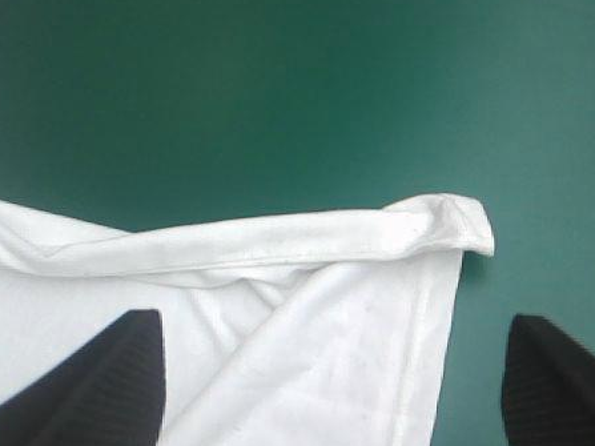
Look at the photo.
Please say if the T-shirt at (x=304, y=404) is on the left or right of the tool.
Left

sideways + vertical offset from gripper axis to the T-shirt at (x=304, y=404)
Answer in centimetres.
Left 1.4 cm / down 14.9 cm

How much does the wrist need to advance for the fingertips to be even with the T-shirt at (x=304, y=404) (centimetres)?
~17.2 cm

